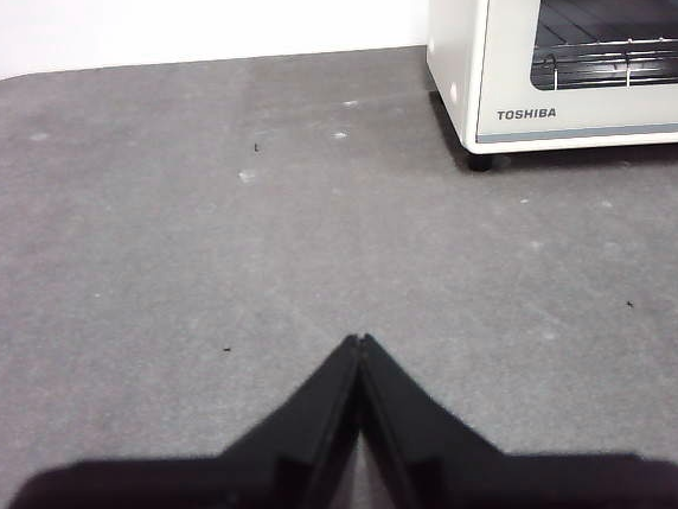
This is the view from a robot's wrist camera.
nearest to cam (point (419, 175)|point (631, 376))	point (631, 376)
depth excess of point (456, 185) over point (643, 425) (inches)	6.8
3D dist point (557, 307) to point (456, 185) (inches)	5.6
